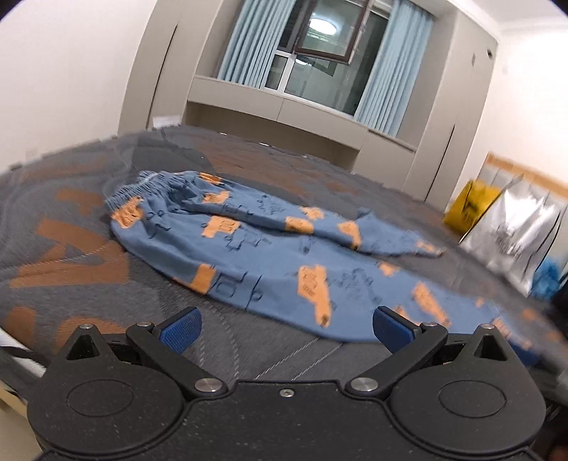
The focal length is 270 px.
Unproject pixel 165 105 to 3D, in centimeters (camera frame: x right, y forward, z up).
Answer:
(-87.4, 157.5, 101.6)

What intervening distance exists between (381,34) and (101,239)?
297.0 cm

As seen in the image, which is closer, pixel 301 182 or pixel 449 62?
pixel 301 182

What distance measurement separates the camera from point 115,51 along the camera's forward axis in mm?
1121

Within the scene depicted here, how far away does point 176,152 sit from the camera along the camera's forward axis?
664 mm

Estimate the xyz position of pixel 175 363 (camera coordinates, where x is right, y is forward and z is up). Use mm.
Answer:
(-34, 69, -34)

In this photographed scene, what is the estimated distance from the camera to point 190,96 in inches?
62.70

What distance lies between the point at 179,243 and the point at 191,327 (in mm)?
144

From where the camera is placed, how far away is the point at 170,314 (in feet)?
0.618

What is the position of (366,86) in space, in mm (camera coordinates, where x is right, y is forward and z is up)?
(705, 2006, 1441)

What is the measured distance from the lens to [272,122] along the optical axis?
1.933 m

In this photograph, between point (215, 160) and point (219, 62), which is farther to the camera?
point (219, 62)

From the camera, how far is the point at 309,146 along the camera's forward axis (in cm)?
204.1

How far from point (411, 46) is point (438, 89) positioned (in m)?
0.658

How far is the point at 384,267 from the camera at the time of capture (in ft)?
1.287

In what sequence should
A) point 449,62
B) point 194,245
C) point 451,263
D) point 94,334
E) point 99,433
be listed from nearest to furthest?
point 99,433
point 94,334
point 194,245
point 451,263
point 449,62

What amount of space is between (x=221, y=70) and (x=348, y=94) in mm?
1265

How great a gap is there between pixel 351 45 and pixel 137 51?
5.664 ft

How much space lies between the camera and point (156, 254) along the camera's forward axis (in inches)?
9.21

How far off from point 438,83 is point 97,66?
8.247 feet

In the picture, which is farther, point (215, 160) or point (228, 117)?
point (228, 117)

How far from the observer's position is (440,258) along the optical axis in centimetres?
59.0

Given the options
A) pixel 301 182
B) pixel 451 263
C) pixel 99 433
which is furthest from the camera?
pixel 301 182
